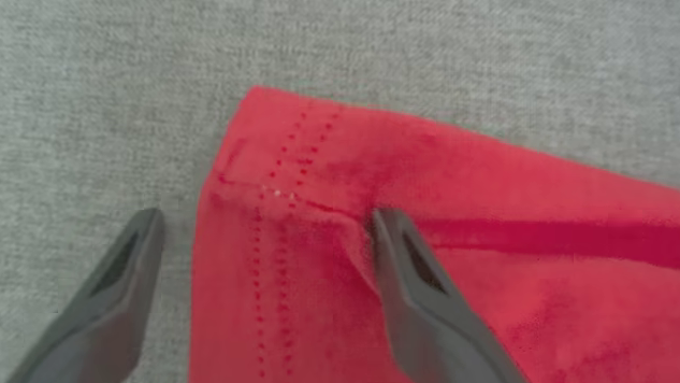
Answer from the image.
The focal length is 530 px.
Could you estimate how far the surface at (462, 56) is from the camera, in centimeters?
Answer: Around 10.7cm.
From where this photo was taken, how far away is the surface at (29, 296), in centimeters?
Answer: 9.3cm.
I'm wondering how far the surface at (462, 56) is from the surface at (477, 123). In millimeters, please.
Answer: Straight line: 14mm.
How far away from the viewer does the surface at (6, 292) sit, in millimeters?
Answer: 93mm or so.
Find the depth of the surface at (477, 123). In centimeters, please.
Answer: About 10.7cm.
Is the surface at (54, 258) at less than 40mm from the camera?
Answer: No.
